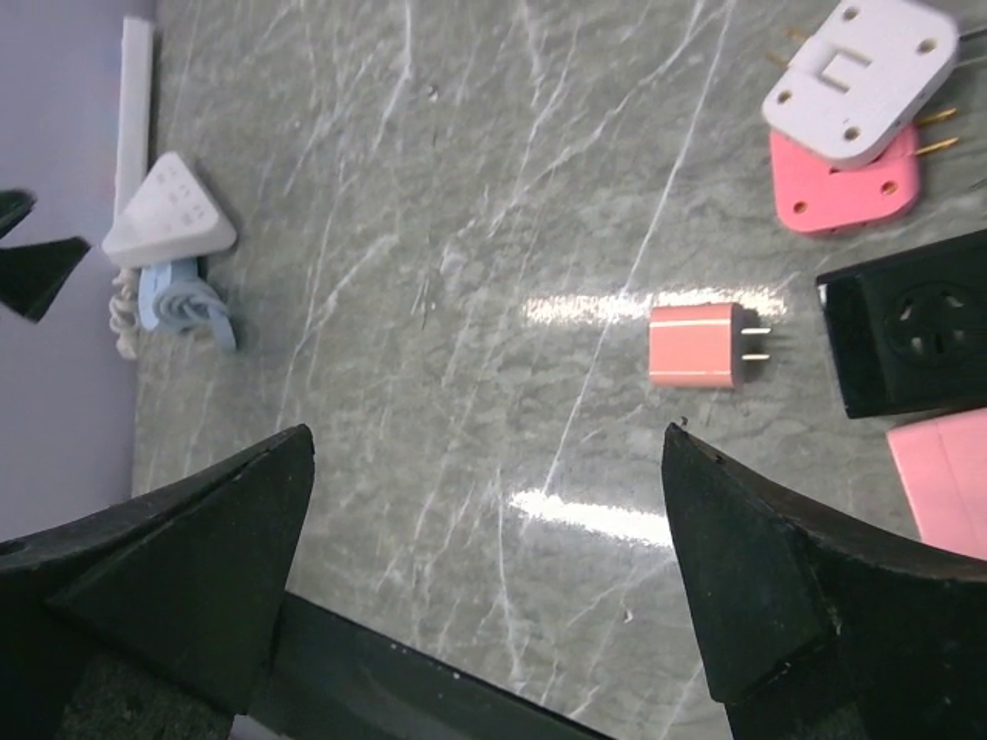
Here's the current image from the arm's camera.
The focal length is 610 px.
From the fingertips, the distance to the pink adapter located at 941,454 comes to 6.7 inches.
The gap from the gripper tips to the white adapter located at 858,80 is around 9.2 inches.
